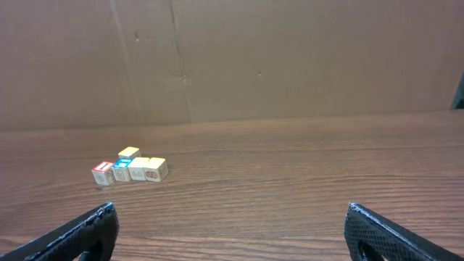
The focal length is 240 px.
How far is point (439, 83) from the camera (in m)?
0.550
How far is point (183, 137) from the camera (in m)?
0.571
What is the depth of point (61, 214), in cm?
36.6
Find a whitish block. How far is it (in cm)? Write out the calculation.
Position in the image: (102, 171)
Opposite edges: (102, 162), (103, 184)
Span in the image = sqrt((103 - 102)^2 + (184 - 162)^2) = 22 px
Real span ≈ 4.1 cm
Depth = focal length * real span / span in the image = 240 * 4.1 / 22 = 44.7 cm
